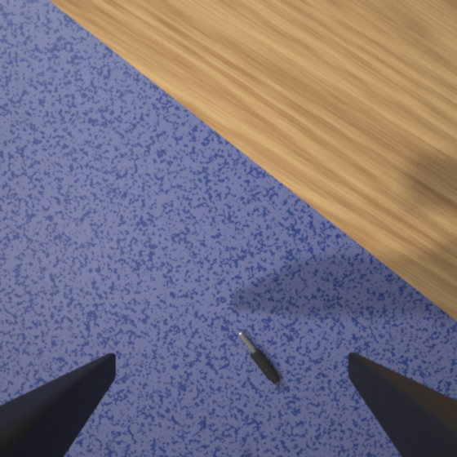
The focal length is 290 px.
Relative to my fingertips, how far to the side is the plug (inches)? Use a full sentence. The arm's lateral step to align the jaws with the plug is 0.8 inches to the right.
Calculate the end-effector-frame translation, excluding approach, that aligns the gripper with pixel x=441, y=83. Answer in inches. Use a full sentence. The horizontal and vertical correction to target pixel x=441, y=83 is 6.2 inches to the right and 6.7 inches up.
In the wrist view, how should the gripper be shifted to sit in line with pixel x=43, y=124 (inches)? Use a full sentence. Depth aside, aligning with pixel x=43, y=124 needs a move of 5.3 inches to the left and 5.4 inches up.
